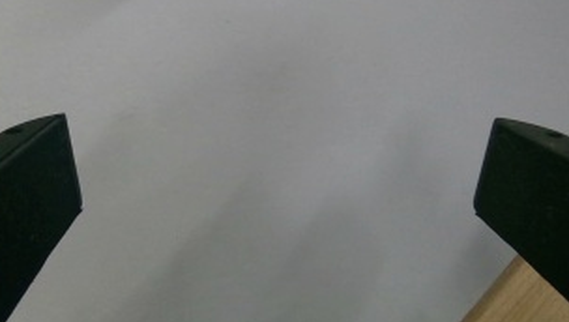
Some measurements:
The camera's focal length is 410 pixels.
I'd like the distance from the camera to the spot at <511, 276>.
5.0 in
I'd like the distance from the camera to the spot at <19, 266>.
2.8 in
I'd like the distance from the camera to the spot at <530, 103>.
5.8 in
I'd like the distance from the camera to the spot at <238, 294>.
5.1 in
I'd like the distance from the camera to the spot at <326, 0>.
6.7 in
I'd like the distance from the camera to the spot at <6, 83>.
6.5 in
